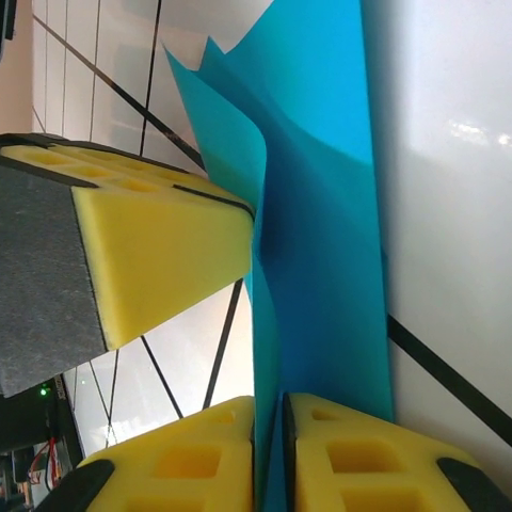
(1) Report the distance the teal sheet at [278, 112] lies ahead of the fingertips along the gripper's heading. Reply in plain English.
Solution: 3.8 cm.
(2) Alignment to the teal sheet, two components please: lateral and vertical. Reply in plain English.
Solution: Approximately 0.1 cm to the right and 5.9 cm up.
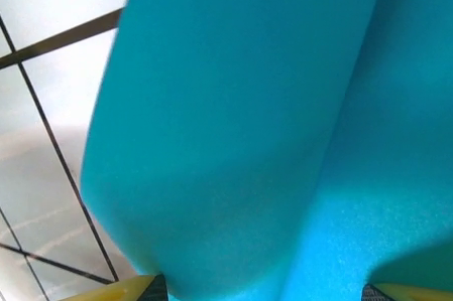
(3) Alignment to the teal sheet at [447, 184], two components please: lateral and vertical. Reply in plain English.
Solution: Approximately 3.0 cm to the right and 3.6 cm up.
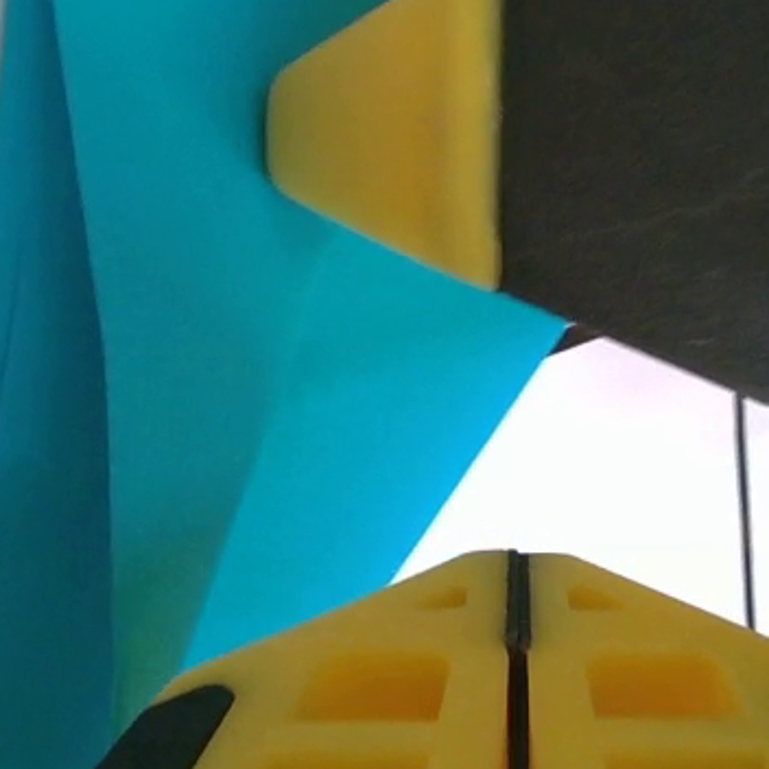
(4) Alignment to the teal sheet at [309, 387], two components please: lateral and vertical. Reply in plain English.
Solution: Approximately 2.9 cm to the left and 0.5 cm up.
